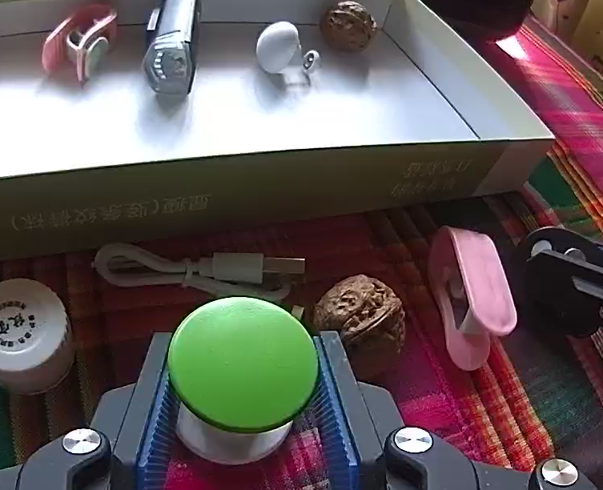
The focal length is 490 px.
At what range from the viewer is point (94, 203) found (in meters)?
0.129

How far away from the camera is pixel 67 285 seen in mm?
137

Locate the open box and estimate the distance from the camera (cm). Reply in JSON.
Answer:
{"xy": [211, 198], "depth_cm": 14.7}

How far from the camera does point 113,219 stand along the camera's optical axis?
0.137 m

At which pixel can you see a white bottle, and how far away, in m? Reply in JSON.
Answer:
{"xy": [21, 334], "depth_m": 0.106}

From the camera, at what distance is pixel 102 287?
140mm

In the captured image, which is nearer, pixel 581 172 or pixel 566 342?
pixel 566 342

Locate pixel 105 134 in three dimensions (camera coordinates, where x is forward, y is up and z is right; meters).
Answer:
(0.178, 0.043, -0.076)

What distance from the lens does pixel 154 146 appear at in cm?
18.2

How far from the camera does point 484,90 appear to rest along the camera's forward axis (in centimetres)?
23.7

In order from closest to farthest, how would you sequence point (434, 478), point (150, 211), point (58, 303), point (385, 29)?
point (434, 478) → point (58, 303) → point (150, 211) → point (385, 29)

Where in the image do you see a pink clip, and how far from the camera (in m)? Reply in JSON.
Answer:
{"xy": [79, 42], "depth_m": 0.184}

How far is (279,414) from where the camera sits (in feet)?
0.318

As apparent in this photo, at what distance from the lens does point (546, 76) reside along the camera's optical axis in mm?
350

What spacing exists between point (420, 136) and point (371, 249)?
83 millimetres

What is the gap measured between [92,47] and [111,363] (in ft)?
0.456

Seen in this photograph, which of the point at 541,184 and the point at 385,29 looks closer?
the point at 541,184

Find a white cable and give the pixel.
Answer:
(198, 271)

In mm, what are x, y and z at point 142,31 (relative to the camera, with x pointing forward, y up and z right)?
(228, 110, -80)

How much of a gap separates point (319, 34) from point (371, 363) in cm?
20.9

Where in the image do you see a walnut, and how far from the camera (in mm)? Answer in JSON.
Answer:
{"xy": [361, 316], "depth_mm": 132}

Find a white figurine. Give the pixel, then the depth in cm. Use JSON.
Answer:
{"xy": [281, 50], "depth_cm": 21.8}

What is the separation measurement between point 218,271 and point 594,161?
0.266 metres
